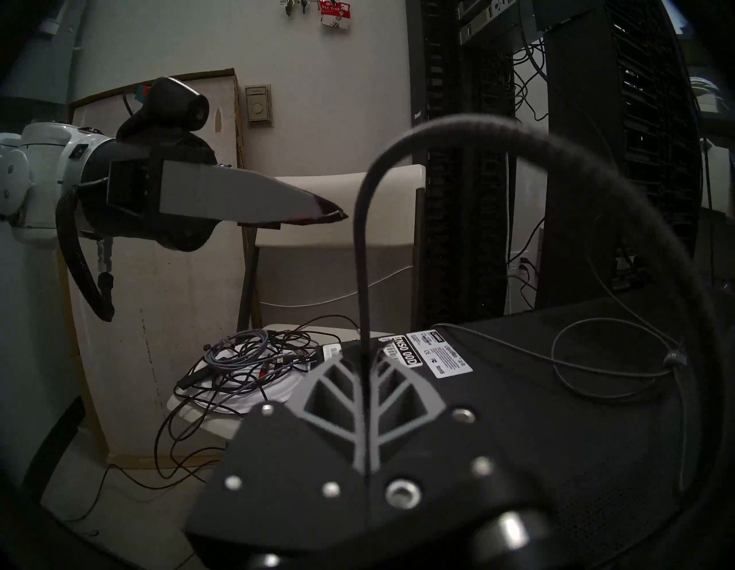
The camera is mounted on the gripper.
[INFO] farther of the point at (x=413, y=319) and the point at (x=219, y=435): point at (x=413, y=319)
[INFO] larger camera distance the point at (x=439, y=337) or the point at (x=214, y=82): point at (x=214, y=82)
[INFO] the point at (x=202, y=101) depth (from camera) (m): 0.172
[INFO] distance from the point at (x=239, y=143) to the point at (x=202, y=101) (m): 0.730
